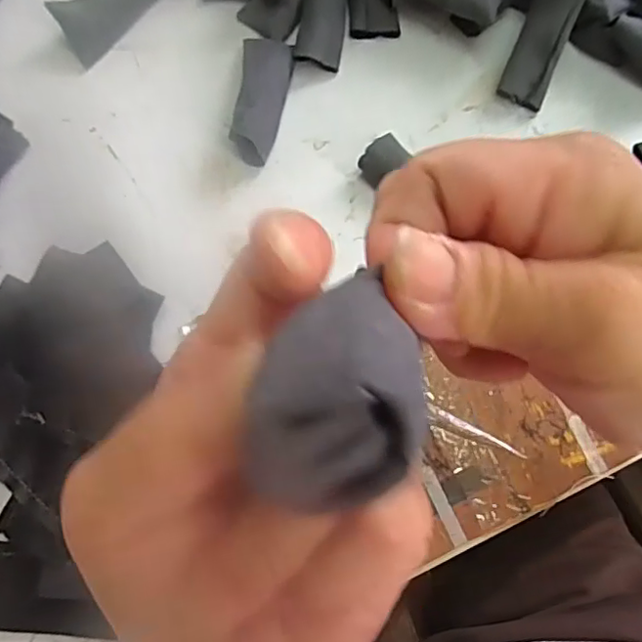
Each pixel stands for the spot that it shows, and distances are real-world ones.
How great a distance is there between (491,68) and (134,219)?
30.1 centimetres

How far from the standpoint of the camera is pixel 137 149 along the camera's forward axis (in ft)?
1.543

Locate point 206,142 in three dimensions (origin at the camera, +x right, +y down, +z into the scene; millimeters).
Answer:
(-84, -131, 470)

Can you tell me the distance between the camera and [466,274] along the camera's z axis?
4.84 inches

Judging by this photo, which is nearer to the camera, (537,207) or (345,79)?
(537,207)

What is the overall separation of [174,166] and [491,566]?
39.2 cm

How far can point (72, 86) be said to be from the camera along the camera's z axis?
491 mm

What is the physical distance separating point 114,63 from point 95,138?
0.230ft

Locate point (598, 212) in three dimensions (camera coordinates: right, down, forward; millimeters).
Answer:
(59, -22, 120)

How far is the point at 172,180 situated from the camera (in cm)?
46.0

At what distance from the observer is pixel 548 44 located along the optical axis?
1.449 ft

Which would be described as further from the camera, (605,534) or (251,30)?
(251,30)

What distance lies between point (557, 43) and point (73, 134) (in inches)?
14.42

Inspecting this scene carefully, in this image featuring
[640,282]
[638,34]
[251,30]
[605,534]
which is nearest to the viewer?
[640,282]

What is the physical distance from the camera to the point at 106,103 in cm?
48.6

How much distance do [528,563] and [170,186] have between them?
0.395 meters

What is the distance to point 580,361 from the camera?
4.57 inches

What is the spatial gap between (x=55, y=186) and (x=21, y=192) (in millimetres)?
23

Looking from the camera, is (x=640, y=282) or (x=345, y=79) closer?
(x=640, y=282)

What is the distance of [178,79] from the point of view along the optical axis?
1.610ft

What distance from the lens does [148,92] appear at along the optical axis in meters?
0.489

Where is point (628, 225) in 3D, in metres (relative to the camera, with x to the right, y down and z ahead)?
(0.065, -0.019, 0.118)

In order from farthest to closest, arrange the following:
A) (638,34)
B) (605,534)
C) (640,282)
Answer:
1. (638,34)
2. (605,534)
3. (640,282)
